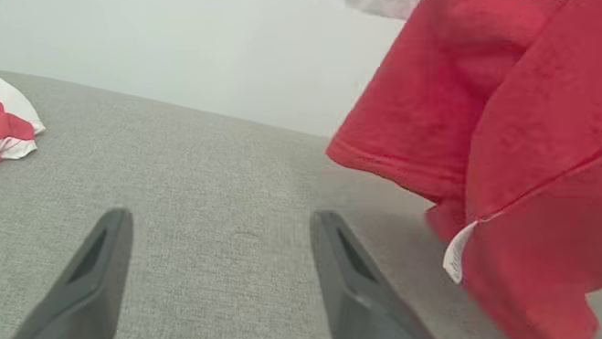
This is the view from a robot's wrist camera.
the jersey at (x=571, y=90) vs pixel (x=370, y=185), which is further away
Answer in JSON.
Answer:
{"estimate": "pixel (x=370, y=185)"}
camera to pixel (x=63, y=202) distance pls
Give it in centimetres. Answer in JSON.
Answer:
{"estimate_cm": 26.7}
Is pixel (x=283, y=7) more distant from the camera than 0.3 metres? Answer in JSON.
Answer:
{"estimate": true}
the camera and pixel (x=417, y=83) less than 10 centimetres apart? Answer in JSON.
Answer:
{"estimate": false}
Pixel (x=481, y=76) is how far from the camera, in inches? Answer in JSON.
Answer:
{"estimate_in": 10.3}
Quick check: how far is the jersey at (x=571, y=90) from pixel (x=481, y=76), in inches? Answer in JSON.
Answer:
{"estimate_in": 1.8}
